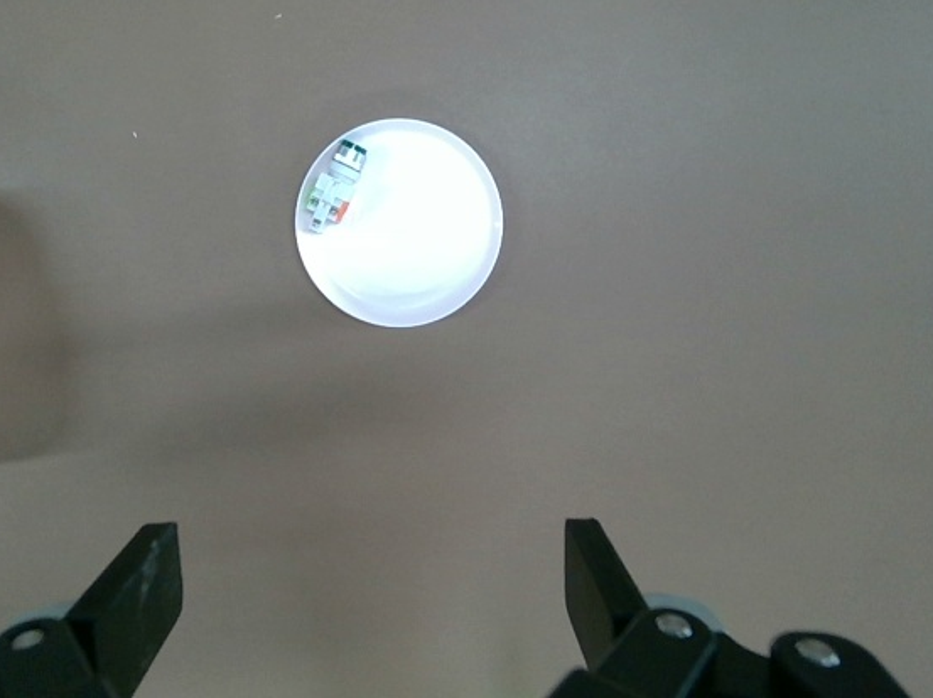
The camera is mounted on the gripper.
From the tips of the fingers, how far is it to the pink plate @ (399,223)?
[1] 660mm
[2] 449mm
2
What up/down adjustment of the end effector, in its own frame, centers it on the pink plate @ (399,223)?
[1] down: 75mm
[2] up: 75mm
2
